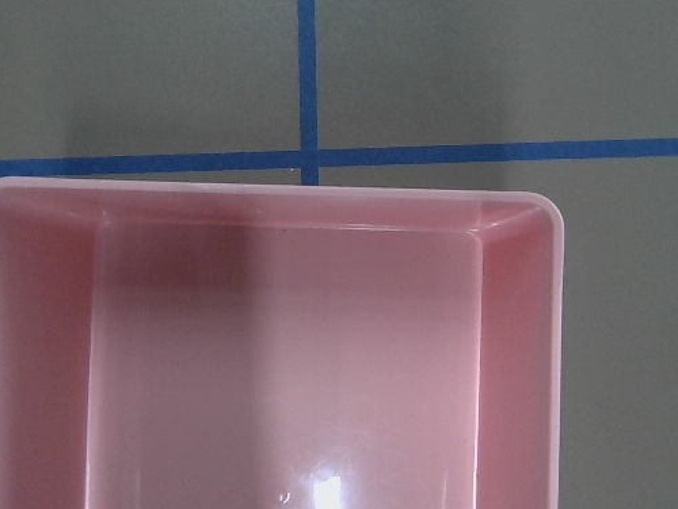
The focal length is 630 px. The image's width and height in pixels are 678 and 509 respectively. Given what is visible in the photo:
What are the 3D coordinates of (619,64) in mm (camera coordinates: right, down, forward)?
(160, -109, 359)

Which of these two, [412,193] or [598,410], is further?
[598,410]

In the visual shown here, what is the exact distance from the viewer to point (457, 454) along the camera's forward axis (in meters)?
0.357

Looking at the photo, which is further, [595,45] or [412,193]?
[595,45]

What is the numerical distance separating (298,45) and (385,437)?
0.757ft

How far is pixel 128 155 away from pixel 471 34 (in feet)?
0.691

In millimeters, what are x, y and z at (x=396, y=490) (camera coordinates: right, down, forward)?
(33, 134, 357)

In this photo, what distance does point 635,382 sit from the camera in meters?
0.359

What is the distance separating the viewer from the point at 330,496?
1.174 ft

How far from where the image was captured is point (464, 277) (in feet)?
1.172

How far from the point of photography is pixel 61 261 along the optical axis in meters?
0.327

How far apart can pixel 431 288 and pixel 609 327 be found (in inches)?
4.08

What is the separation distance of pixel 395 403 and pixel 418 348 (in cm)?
3.4

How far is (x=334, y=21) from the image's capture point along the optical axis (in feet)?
1.189

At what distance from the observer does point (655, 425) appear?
35.9cm

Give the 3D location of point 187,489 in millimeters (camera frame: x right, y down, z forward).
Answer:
(-87, 134, 359)

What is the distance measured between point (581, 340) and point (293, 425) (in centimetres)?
17.1

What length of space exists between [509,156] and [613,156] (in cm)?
5.9

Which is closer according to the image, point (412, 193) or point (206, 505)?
point (412, 193)

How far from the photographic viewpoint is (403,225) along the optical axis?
0.353 m

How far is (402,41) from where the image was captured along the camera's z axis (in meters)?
0.362
